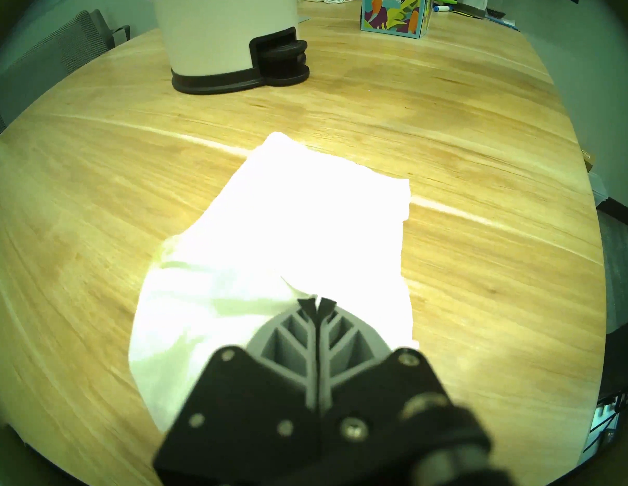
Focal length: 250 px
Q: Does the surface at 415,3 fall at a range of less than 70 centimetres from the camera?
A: Yes.
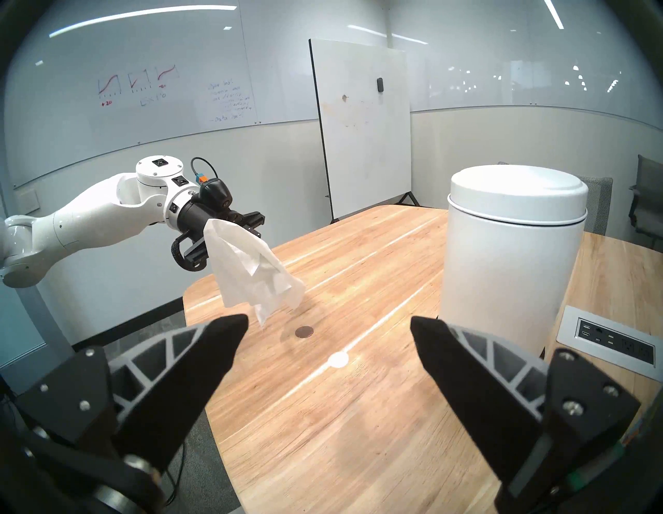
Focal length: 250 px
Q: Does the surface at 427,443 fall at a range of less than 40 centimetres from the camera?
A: Yes.
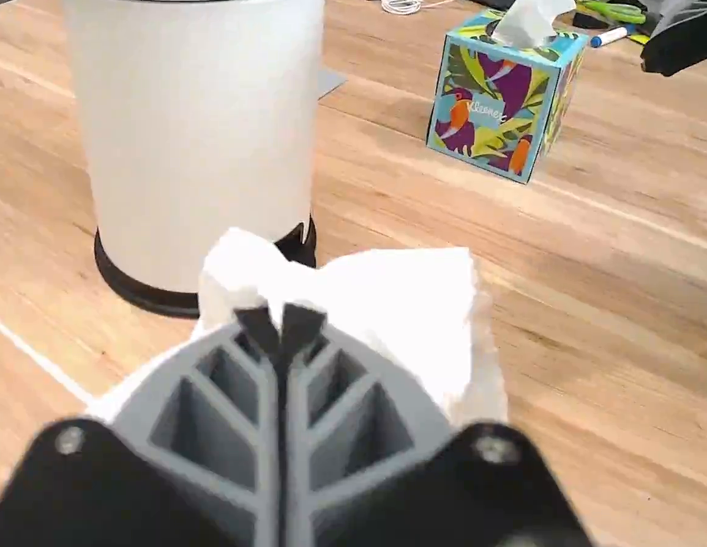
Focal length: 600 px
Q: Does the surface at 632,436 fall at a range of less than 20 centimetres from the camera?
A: No.
